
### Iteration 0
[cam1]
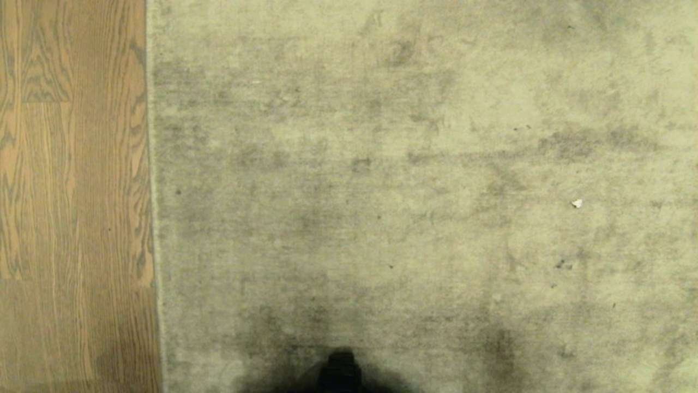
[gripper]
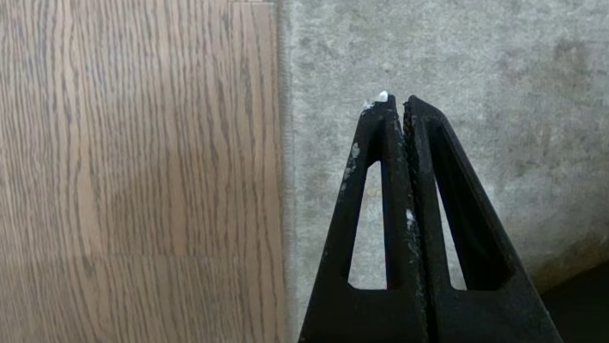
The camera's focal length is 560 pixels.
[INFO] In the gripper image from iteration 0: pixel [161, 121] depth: 49.4 centimeters
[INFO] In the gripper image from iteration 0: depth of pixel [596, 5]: 42.2 centimeters

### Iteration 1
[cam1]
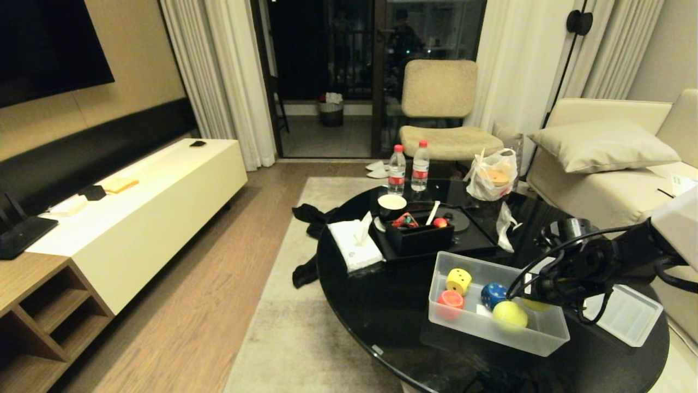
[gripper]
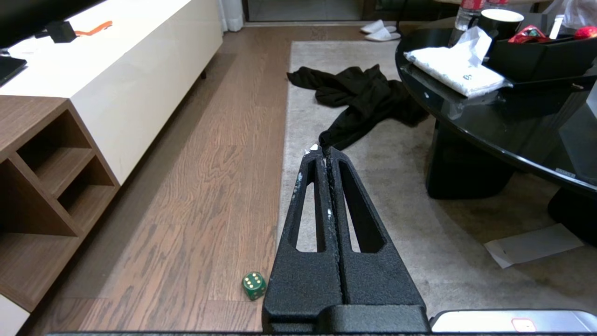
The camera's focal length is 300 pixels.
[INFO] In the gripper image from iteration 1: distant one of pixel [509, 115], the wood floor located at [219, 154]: The wood floor located at [219, 154]

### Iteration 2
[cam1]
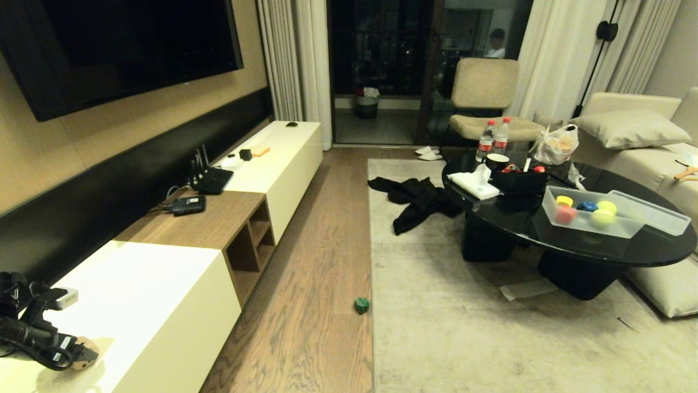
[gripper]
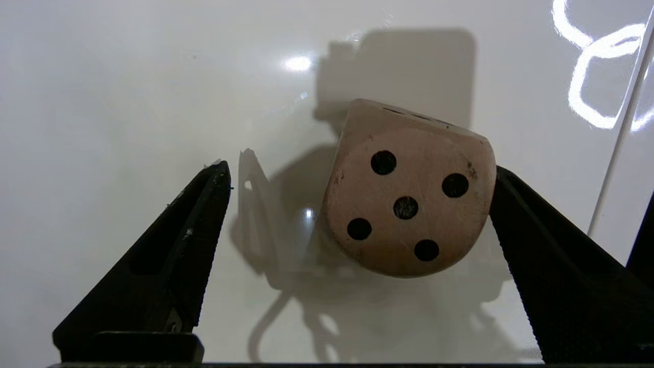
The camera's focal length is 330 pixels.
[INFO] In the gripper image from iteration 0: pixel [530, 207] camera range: 48.4 centimeters
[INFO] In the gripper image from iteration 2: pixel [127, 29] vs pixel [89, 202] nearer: Pixel [127, 29]
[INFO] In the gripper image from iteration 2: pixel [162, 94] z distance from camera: 15.6 centimeters
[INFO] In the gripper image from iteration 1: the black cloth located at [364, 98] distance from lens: 125.7 centimeters
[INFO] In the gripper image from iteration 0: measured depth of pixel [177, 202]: 52.2 centimeters
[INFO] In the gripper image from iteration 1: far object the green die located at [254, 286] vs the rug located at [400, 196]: The rug
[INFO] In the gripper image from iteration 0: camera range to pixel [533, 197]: 48.1 centimeters
